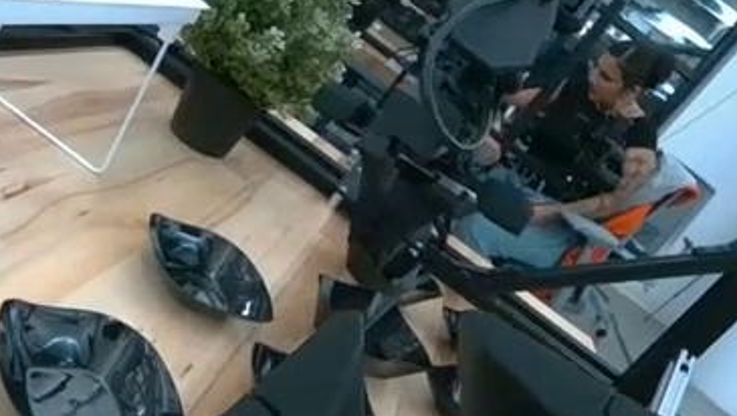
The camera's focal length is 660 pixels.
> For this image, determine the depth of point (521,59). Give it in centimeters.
The image puts point (521,59) at a depth of 43.0 centimeters.
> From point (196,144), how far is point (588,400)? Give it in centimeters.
The actual distance between point (196,144) and point (588,400) is close to 61.4 centimeters.
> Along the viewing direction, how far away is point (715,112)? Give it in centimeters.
From where the picture was taken, point (715,112) is about 354.9 centimeters away.
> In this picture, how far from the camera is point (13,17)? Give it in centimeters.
The estimated depth of point (13,17) from the camera is 28.1 centimeters.
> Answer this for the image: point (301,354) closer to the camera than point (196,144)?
Yes
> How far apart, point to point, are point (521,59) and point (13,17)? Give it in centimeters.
From point (521,59) to point (13,17) it is 29.4 centimeters.
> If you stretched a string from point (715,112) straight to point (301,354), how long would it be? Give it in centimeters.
In the real scene, point (715,112) and point (301,354) are separated by 397.1 centimeters, point to point.
